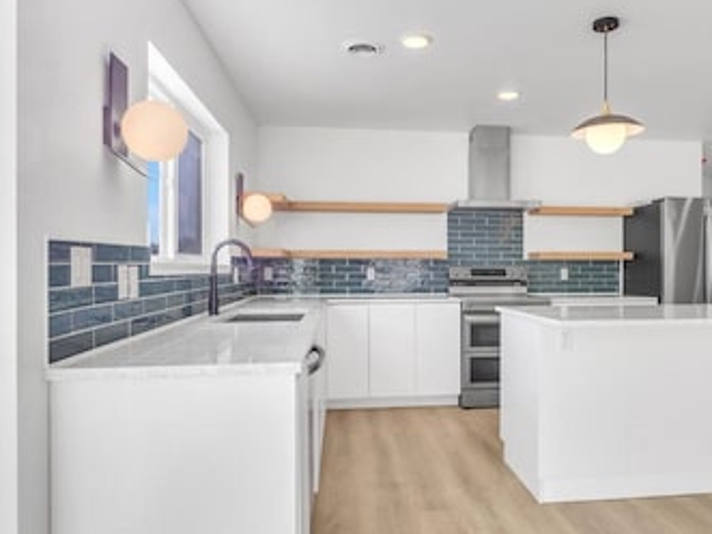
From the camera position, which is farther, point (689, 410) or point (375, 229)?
point (375, 229)

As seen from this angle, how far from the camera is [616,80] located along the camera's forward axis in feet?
11.5

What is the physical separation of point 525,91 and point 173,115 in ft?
8.77

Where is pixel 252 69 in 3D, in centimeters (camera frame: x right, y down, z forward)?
(-59, -117, 354)

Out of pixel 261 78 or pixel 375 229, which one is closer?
pixel 261 78

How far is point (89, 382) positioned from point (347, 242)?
3.66 meters

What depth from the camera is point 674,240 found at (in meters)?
4.65

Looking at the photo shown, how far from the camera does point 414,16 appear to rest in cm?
270

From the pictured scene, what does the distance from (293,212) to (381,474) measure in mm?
2623

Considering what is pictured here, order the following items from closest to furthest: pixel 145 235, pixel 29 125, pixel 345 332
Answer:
pixel 29 125 < pixel 145 235 < pixel 345 332

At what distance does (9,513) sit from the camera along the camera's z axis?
1.32m

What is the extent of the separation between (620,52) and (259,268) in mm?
3089

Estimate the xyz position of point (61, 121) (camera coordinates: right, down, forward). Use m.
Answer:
(-0.74, -0.37, 1.58)

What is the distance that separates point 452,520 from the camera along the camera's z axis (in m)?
2.46

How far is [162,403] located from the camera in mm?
1493

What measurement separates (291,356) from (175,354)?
1.15 ft

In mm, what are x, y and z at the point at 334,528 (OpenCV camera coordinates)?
(-77, 1094, 2431)

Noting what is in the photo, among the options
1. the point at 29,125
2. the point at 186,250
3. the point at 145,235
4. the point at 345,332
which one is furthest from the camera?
the point at 345,332

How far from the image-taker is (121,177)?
200cm

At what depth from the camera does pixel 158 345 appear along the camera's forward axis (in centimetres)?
190

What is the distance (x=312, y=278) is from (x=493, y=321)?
1.58m

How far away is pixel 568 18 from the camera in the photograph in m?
2.64

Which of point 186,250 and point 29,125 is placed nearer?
point 29,125
